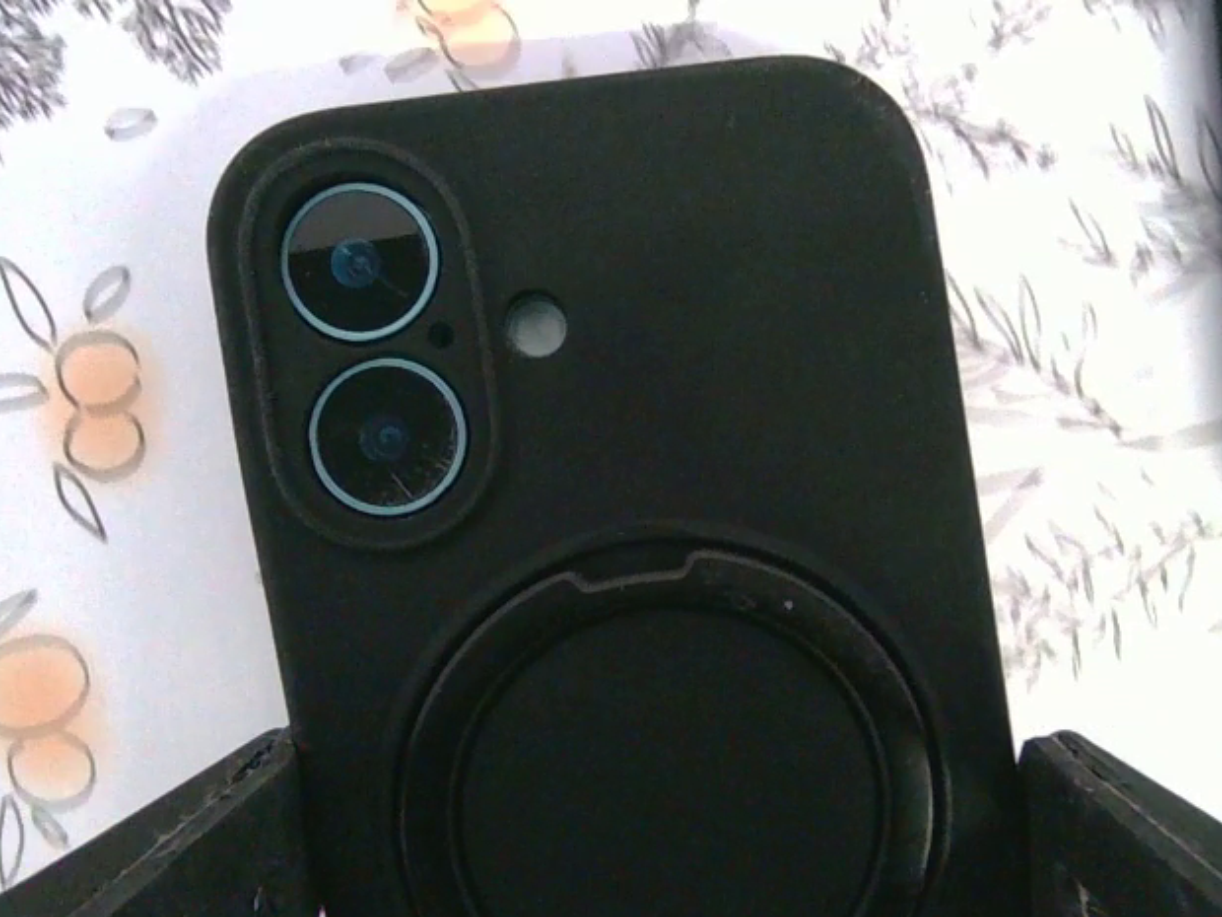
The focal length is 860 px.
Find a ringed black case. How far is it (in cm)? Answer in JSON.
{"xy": [641, 661], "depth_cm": 8.4}
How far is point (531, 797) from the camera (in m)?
0.083
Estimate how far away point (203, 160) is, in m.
0.097
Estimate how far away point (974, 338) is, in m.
0.101
